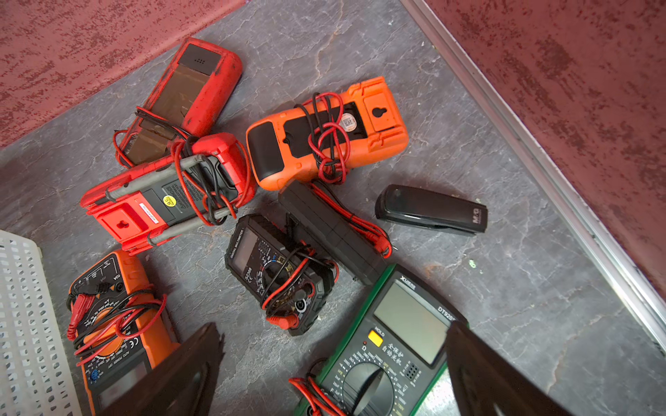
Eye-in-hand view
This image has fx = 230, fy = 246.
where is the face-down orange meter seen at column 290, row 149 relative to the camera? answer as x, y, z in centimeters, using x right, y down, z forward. (-4.0, -5.2, 24.1)
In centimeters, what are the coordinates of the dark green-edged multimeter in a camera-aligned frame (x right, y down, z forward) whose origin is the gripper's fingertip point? (4.9, 8.6, 11.3)
